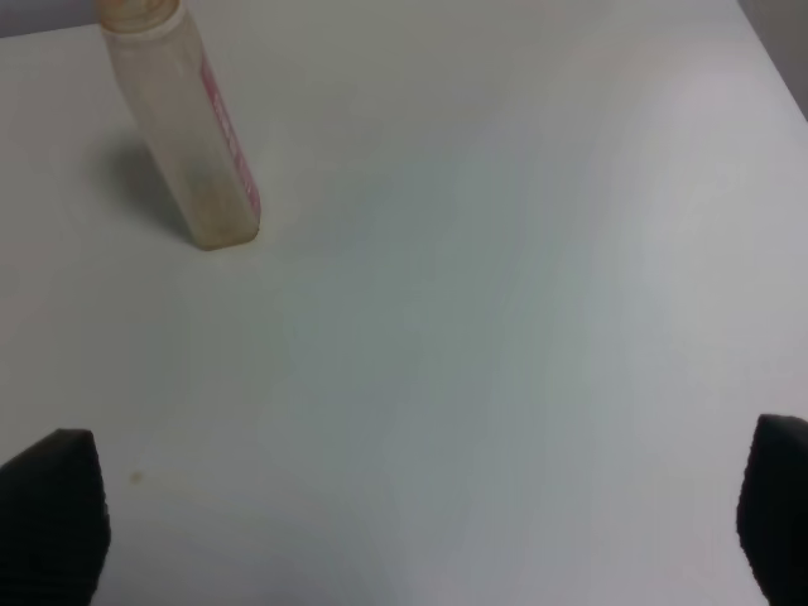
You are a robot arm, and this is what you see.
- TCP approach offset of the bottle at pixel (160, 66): 248mm
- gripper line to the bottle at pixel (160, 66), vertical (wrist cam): up by 44mm
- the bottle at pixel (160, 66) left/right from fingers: left by 108mm
